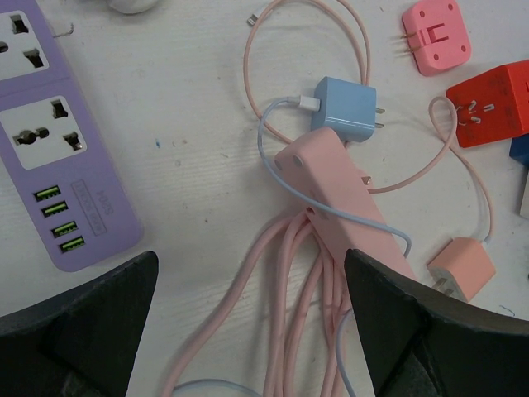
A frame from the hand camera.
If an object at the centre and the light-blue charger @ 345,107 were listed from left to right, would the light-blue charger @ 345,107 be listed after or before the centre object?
After

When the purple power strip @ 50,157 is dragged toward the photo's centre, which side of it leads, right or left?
Right

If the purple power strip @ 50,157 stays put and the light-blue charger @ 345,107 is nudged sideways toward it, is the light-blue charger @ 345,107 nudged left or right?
Left

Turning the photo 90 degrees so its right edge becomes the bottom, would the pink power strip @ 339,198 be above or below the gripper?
Below

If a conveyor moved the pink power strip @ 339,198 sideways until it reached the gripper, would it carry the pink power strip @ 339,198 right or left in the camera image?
Left

